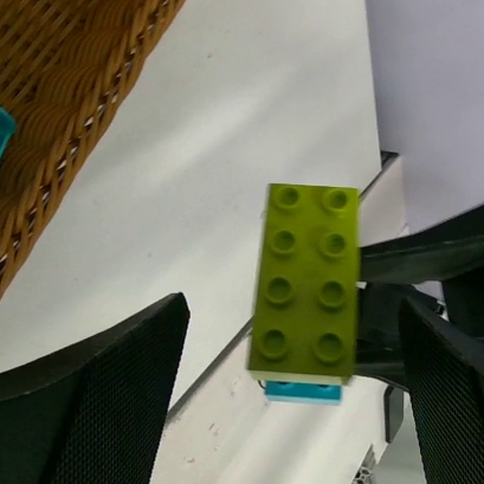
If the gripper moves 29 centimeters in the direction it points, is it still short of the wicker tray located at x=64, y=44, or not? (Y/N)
N
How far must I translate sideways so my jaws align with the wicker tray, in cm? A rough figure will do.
13 centimeters to the left
